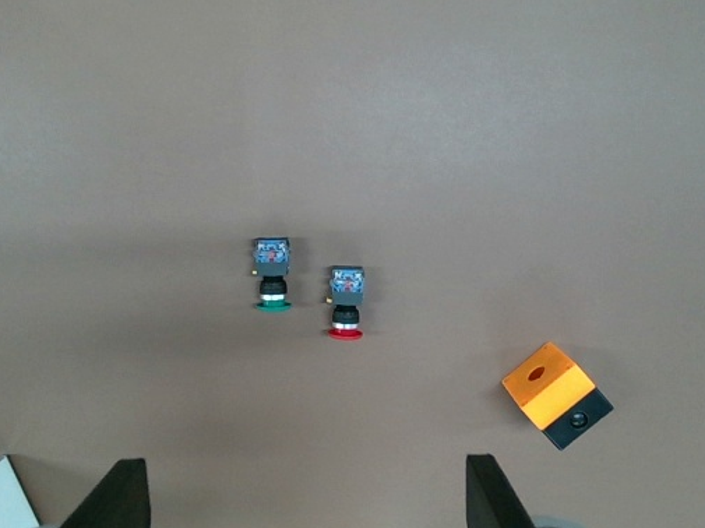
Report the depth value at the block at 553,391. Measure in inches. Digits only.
21.3
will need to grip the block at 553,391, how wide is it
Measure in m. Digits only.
0.095
